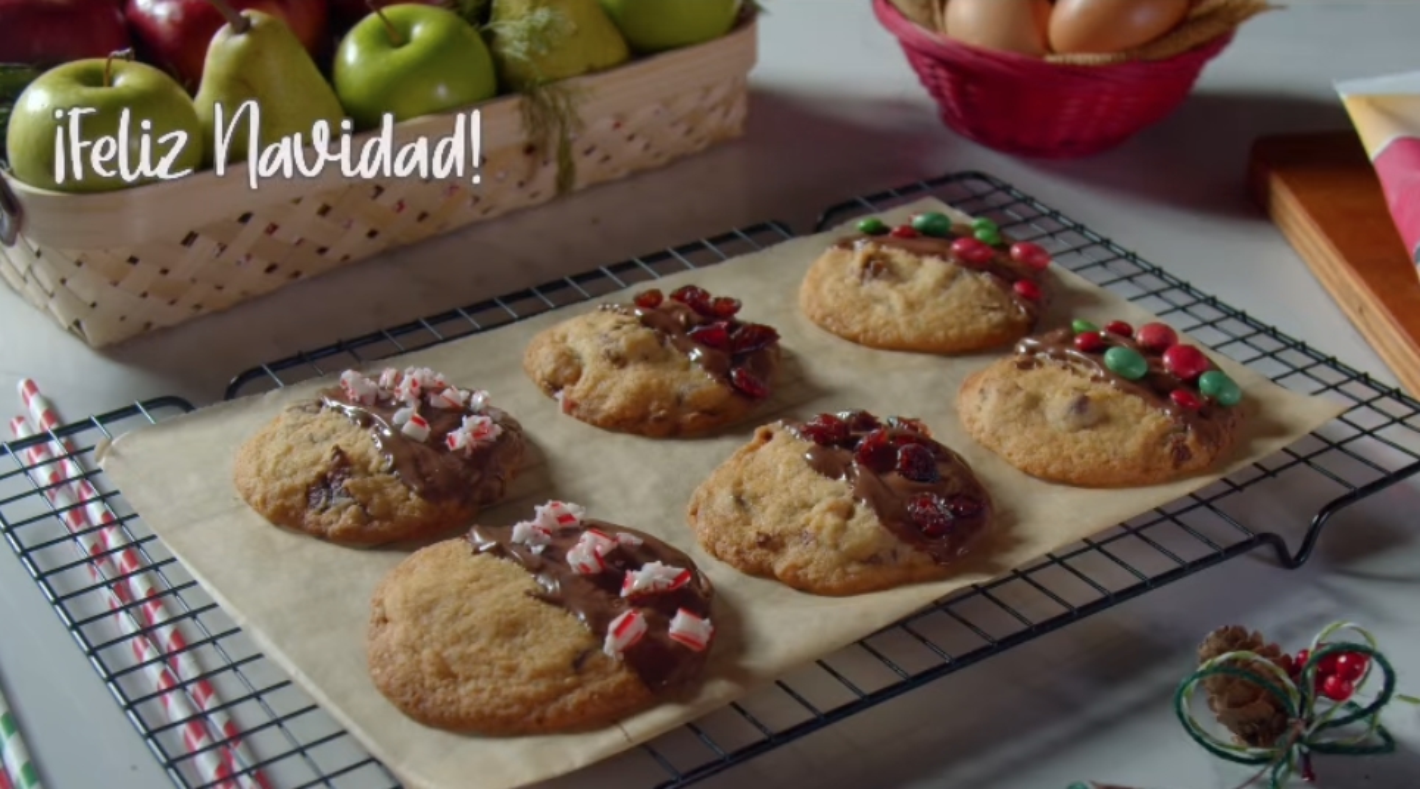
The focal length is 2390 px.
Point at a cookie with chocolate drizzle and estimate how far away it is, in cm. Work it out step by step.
Location: (540, 626)
Edge pixels: (367, 644), (711, 608)
Size in the image = √((711 − 367)² + (644 − 608)²) = 346 px
Physical size ≈ 9.0 cm
Depth = focal length × physical size / size in the image = 2390 × 9.0 / 346 = 62.2 cm
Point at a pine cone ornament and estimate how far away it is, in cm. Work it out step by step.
Location: (1244, 694)
Edge pixels: (1227, 626), (1263, 747)
Size in the image = √((1263 − 1227)² + (747 − 626)²) = 126 px
Physical size ≈ 3.2 cm
Depth = focal length × physical size / size in the image = 2390 × 3.2 / 126 = 60.7 cm
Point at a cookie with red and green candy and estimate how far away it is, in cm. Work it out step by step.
Location: (1104, 405)
Edge pixels: (957, 402), (1245, 408)
Size in the image = √((1245 − 957)² + (408 − 402)²) = 288 px
Physical size ≈ 8.7 cm
Depth = focal length × physical size / size in the image = 2390 × 8.7 / 288 = 72.2 cm
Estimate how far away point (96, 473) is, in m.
0.706
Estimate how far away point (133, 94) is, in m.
0.746
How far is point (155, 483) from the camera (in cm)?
69.2
